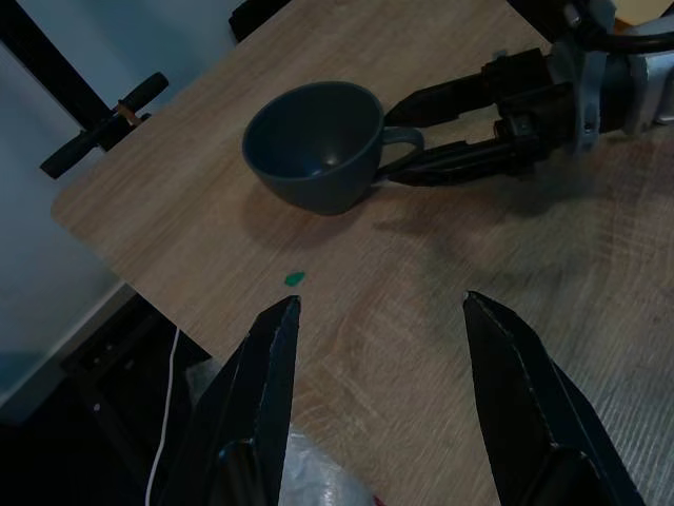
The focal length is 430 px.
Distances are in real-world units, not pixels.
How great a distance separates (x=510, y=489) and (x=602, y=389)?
17.7cm

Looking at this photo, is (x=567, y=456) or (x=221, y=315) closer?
(x=567, y=456)

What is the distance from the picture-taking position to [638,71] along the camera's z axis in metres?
0.219

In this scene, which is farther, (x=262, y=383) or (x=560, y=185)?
(x=560, y=185)

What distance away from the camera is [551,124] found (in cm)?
23.6

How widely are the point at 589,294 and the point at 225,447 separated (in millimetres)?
243

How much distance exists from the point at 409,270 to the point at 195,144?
0.844ft

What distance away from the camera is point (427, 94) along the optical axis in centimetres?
30.4

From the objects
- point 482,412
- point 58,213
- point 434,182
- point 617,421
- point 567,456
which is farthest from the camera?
point 58,213

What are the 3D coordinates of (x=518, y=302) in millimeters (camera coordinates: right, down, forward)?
(104, 31, 253)

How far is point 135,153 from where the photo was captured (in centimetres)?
43.2

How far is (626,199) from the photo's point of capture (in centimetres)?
27.9

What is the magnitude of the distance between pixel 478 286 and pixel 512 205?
7.0cm

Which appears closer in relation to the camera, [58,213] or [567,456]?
[567,456]

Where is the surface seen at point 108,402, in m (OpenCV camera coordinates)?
(-0.491, 0.322, 0.898)

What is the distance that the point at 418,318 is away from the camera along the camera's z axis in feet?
0.855

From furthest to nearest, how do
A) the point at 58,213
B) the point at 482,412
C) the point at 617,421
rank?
1. the point at 58,213
2. the point at 617,421
3. the point at 482,412

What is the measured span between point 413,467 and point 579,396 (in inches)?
6.43

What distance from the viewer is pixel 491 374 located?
89mm

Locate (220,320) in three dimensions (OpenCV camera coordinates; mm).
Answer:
(-84, 49, 295)

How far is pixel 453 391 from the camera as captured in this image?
0.229 metres

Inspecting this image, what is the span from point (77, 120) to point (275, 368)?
32.11 inches

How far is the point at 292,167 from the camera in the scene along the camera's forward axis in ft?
1.107
